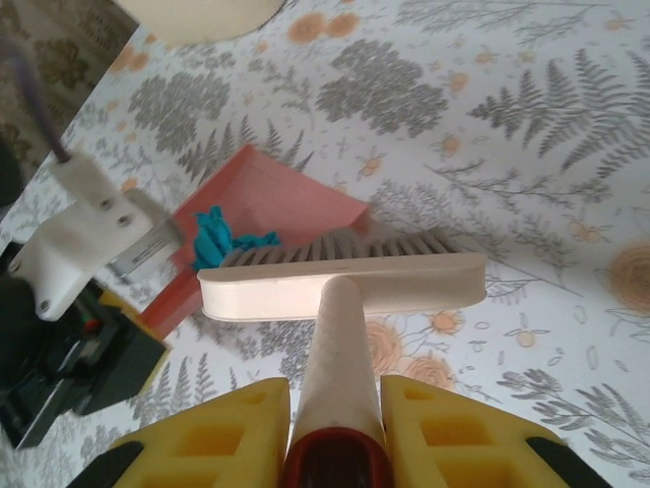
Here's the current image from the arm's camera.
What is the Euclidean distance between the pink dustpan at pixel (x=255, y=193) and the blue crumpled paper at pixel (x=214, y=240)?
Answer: 7 cm
